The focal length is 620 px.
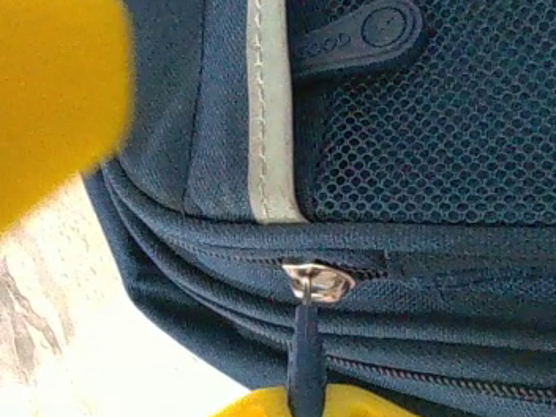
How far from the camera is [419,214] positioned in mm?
96

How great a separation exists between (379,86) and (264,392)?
5.3cm

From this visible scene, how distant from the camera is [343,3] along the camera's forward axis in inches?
4.36

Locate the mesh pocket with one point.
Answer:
(552, 15)

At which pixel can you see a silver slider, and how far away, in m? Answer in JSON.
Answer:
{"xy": [319, 280], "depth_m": 0.106}

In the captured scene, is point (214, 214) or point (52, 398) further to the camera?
point (52, 398)

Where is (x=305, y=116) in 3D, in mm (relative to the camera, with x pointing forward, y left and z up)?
(108, -5, 16)

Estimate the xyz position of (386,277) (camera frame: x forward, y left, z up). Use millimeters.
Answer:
(103, -18, -11)

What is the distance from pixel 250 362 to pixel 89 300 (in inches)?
7.09

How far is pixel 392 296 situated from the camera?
4.19 inches

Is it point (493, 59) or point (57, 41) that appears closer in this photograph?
point (57, 41)

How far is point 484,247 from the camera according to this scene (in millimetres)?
91

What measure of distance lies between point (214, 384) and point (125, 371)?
0.185 ft

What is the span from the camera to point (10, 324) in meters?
0.36

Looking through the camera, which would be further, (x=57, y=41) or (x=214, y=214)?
(x=214, y=214)

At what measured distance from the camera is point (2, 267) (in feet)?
1.20

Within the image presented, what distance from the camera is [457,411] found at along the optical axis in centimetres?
12.5

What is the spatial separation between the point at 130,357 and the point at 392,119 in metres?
0.22

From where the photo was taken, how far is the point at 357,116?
4.15 inches
